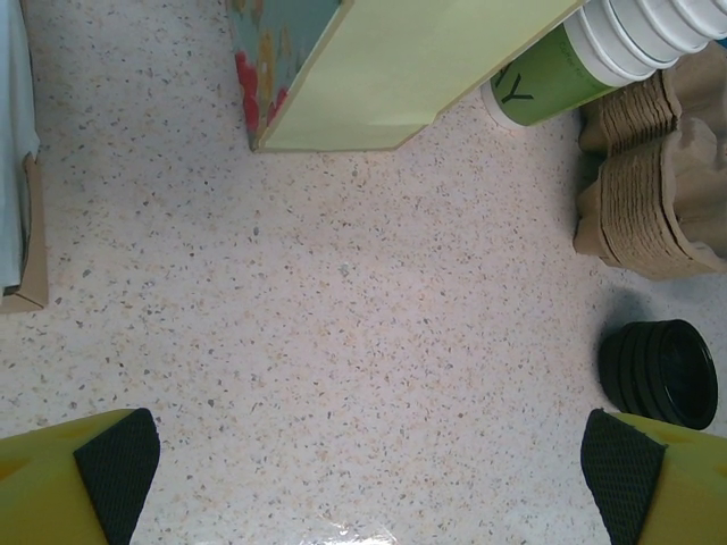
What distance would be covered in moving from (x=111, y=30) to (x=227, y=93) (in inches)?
2.83

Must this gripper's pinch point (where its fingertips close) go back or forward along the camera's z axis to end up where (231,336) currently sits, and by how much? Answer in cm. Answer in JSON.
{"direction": "forward", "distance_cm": 16.8}

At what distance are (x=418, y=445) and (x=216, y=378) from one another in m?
0.145

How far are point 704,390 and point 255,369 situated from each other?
0.379m

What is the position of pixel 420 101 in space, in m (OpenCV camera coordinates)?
(0.033, -0.099, 0.256)

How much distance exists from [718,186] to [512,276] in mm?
192

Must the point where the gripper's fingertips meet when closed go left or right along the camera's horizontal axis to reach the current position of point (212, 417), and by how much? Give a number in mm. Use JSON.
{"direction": "left", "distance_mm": 86}

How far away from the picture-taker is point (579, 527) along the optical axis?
0.358 m

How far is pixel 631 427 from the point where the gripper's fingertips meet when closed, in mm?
49

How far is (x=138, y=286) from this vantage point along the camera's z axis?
24.3cm

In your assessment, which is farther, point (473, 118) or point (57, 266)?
point (473, 118)

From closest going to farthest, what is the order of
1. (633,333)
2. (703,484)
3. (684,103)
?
(703,484)
(633,333)
(684,103)

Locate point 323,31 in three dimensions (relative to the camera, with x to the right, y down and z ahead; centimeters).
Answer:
(-1.6, -9.7, 17.7)

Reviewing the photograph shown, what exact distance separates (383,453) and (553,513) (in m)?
0.166

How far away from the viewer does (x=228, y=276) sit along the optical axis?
26.6 cm

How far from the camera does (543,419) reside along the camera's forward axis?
1.179 ft

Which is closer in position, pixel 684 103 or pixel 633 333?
pixel 633 333

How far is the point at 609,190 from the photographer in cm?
36.2

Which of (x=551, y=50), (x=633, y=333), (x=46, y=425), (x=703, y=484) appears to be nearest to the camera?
(x=703, y=484)

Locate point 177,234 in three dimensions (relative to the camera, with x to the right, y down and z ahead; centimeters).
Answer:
(-10.8, -2.2, 25.7)

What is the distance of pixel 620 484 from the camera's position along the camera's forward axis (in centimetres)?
8.0

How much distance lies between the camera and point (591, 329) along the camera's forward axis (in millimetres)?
402

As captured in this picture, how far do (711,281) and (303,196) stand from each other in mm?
497

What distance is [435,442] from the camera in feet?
1.020

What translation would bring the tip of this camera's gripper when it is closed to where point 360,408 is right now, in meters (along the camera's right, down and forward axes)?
(-0.003, 0.055, 0.197)

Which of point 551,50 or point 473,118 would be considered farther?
point 473,118

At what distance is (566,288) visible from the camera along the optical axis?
15.61 inches
